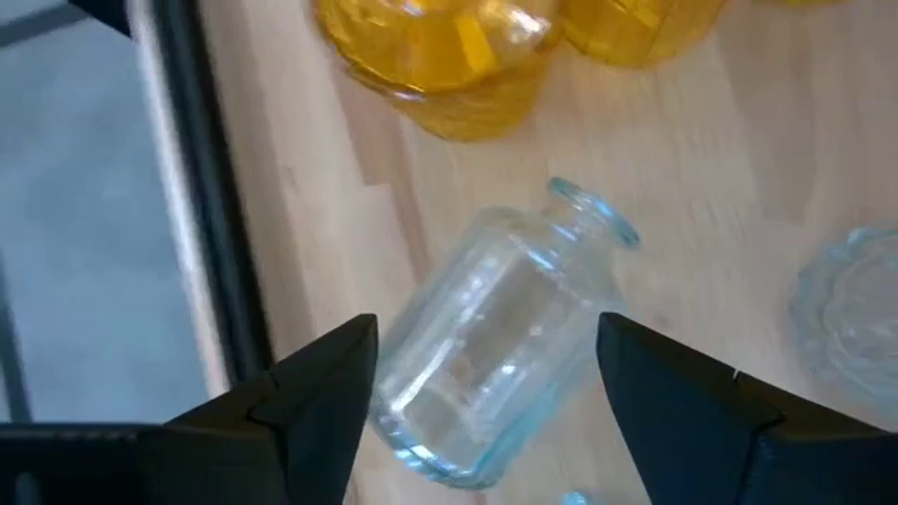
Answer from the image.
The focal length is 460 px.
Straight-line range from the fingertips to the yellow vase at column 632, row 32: 11.0 cm.
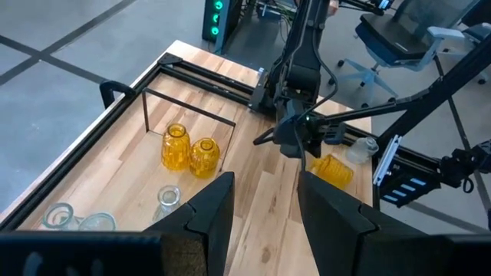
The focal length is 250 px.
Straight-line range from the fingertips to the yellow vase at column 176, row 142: 41.0 cm.
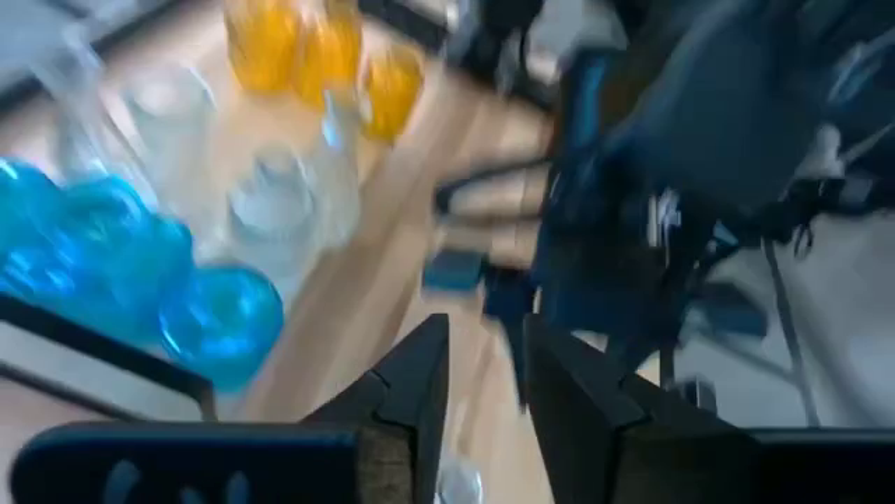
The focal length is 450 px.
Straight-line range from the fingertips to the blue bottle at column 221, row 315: 20.5 cm.
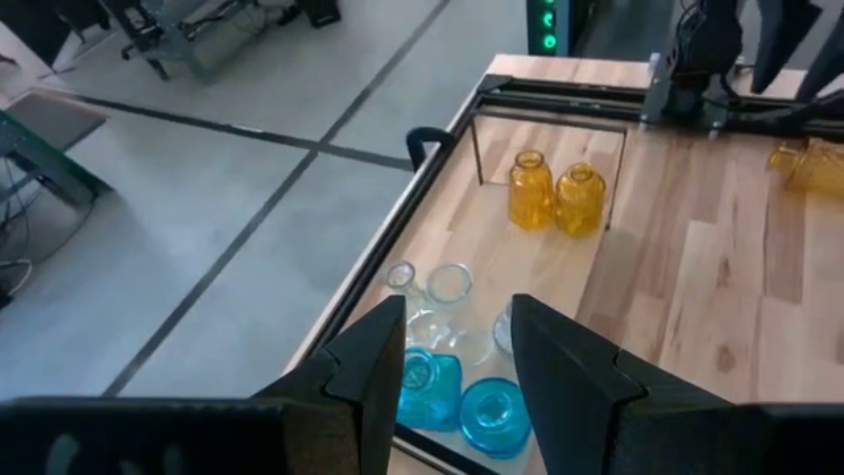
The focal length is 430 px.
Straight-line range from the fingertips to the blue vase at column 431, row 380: 30.7 cm.
